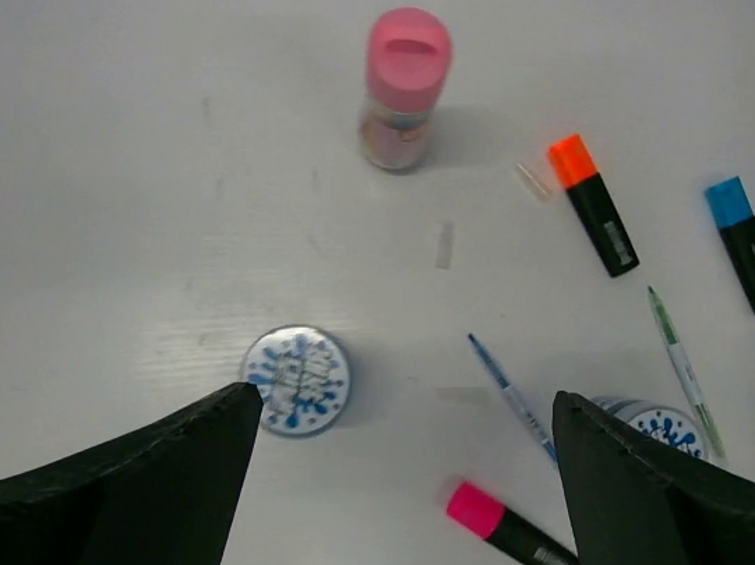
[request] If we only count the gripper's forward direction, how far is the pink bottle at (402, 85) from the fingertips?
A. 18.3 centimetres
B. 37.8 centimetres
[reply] A
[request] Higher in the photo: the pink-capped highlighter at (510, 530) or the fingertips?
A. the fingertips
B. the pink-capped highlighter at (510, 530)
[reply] A
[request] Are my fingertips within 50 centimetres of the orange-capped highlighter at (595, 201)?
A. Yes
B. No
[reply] A
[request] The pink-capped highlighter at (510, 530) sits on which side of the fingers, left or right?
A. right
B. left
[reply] A
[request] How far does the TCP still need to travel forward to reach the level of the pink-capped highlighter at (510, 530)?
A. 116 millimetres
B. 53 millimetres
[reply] B
